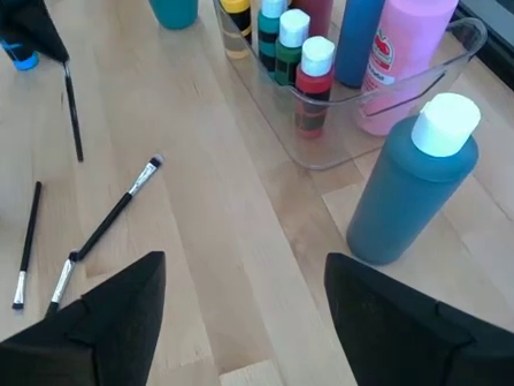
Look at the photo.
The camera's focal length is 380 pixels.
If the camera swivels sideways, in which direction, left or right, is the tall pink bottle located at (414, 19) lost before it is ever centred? left
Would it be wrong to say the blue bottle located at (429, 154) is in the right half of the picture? no
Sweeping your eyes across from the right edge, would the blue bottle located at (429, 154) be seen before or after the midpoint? before
